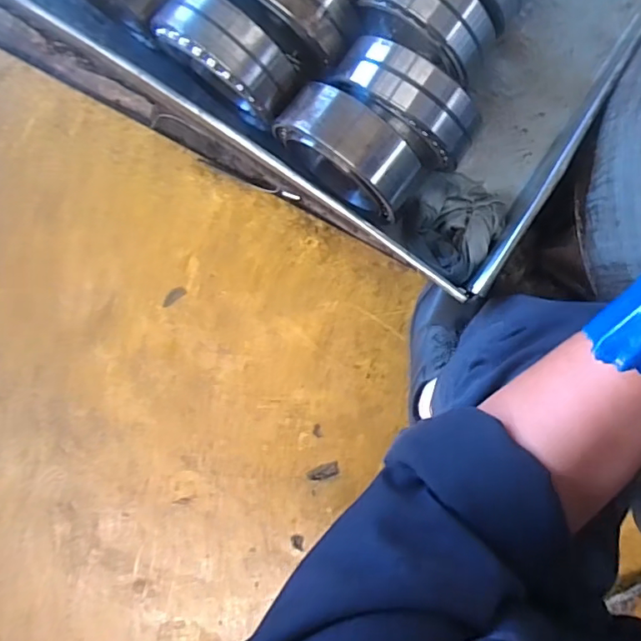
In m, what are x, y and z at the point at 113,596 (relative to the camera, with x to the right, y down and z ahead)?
(-0.305, 0.407, 0.892)

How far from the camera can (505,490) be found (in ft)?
0.911

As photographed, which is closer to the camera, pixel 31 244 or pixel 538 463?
pixel 538 463

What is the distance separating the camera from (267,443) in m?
0.847

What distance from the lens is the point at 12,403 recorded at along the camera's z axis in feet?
2.905

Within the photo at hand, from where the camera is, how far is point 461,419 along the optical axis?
30.4 centimetres

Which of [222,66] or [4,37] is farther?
[4,37]

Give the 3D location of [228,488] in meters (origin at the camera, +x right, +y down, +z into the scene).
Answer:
(-0.132, 0.245, 0.851)

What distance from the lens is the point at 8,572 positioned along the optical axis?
3.041ft

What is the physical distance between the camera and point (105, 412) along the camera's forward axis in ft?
2.849

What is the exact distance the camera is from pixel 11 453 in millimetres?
893

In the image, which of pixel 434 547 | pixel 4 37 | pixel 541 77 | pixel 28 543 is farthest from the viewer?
pixel 28 543

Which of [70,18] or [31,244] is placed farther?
[31,244]

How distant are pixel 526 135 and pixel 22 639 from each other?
1048mm

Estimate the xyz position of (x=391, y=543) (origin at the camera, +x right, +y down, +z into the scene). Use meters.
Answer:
(0.035, 0.105, 0.268)

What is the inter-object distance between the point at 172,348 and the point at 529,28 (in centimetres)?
67.4

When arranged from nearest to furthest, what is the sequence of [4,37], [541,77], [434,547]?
[434,547] → [541,77] → [4,37]

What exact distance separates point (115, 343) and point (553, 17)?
770mm

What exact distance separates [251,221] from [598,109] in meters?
0.493

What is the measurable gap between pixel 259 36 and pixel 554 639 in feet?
1.791

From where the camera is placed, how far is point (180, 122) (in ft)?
2.653

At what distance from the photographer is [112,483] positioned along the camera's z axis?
873 millimetres

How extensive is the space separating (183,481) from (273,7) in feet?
2.196
